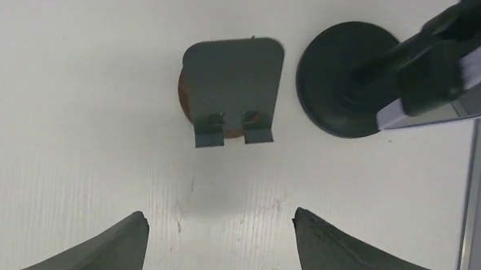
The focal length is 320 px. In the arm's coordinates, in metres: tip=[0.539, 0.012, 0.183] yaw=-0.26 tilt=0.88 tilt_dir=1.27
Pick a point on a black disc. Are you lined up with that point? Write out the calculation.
Black disc: pixel (340, 83)
Where the gripper would land, going straight down: (214, 196)
Gap right in the picture ≈ 0.119 m
Gap up in the picture ≈ 0.108 m
Picture right, in the arm's axes = (cos(yaw), sin(yaw)) = (cos(-0.26), sin(-0.26)) = (0.966, -0.257)
Picture up, in the arm's axes = (-sin(yaw), cos(yaw)) = (0.257, 0.966)
Move = gap right × picture right + gap up × picture up = 0.119 × (0.966, -0.257) + 0.108 × (0.257, 0.966) = (0.143, 0.074) m
New position = tip + move = (0.539, 0.012) + (0.143, 0.074) = (0.682, 0.086) m
Length of the move = √(0.143² + 0.074²) = 0.161 m
Lined up (within 0.02 m)? 0.161 ≥ 0.02, so no
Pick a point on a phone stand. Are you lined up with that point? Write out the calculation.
Phone stand: pixel (232, 83)
Where the gripper would land, going straight down: (214, 196)
Gap right in the picture ≈ 0.012 m
Gap up in the picture ≈ 0.086 m
Picture right, in the arm's axes = (cos(yaw), sin(yaw)) = (cos(-0.26), sin(-0.26)) = (0.966, -0.257)
Picture up, in the arm's axes = (-sin(yaw), cos(yaw)) = (0.257, 0.966)
Move = gap right × picture right + gap up × picture up = 0.012 × (0.966, -0.257) + 0.086 × (0.257, 0.966) = (0.034, 0.080) m
New position = tip + move = (0.539, 0.012) + (0.034, 0.080) = (0.573, 0.092) m
Length of the move = √(0.034² + 0.080²) = 0.087 m
Lined up (within 0.02 m)? 0.087 ≥ 0.02, so no
